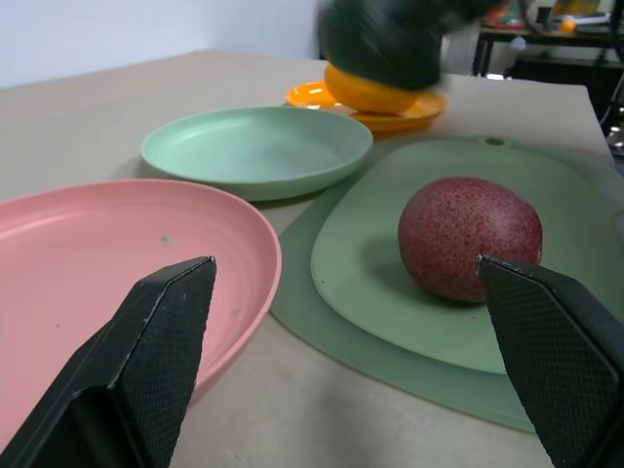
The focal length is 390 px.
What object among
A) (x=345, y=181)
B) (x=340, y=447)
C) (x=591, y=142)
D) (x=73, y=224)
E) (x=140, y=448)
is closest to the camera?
(x=140, y=448)

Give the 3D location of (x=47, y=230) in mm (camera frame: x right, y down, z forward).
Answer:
(-159, -3, 229)

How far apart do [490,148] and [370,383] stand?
289 mm

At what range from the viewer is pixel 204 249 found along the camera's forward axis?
21.8 centimetres

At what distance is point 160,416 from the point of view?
6.8cm

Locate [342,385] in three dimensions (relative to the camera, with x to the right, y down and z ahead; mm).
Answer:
(12, 60, 153)

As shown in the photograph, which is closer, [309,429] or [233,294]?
[309,429]

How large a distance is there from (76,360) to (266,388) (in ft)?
0.332

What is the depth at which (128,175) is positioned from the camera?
31.2 centimetres

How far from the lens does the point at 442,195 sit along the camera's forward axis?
6.91 inches

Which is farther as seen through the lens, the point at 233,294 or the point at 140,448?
the point at 233,294

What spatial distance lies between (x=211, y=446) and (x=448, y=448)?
0.082 metres

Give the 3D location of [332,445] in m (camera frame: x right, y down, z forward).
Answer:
(0.007, 0.073, 0.133)

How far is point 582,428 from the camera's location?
0.063m

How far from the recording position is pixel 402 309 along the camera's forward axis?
0.600 ft

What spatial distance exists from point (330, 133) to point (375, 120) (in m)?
0.056

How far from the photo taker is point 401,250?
0.187 m

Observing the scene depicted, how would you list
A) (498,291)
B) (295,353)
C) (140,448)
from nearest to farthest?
(140,448), (498,291), (295,353)

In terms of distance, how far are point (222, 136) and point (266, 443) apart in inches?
11.77

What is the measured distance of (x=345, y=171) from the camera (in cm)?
28.1

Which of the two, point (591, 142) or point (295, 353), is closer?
point (295, 353)

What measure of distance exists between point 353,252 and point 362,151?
4.28 inches

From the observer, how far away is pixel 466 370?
0.155 metres
